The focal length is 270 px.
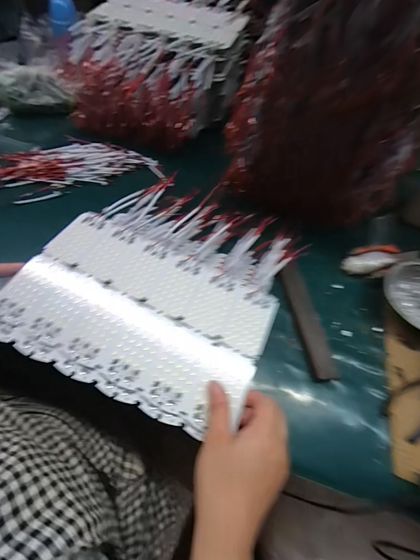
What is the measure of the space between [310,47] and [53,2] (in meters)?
0.713

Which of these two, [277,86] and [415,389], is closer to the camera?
[415,389]

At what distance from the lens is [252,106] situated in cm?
46.2

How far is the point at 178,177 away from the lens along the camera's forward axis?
24.51 inches

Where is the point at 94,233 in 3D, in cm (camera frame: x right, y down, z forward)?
(-16.0, -6.3, 36.4)

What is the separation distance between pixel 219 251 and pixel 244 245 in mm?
43

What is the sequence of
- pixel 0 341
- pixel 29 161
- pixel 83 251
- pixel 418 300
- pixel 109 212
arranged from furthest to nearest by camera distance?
pixel 29 161 → pixel 418 300 → pixel 109 212 → pixel 83 251 → pixel 0 341

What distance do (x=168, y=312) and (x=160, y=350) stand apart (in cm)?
4.8

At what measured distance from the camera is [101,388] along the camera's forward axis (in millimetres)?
270

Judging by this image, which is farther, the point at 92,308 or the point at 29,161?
the point at 29,161

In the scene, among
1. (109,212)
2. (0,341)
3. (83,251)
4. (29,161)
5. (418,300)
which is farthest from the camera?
(29,161)

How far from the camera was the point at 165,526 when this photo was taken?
34.2 centimetres

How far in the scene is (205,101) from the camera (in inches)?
24.52

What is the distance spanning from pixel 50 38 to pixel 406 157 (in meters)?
0.898

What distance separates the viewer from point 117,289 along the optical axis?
0.324 meters

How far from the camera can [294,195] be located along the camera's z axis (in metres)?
0.551

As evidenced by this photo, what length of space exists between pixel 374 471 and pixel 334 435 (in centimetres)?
5.0

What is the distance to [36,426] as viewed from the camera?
26.5 cm

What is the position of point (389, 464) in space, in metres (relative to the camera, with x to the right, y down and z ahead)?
(0.205, 0.212, 0.318)

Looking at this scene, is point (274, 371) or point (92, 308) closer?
point (92, 308)

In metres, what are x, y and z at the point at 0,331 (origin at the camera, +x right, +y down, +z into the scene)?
(-0.230, 0.056, 0.280)

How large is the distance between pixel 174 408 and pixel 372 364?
0.287 m

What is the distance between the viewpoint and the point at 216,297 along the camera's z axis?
0.343 meters
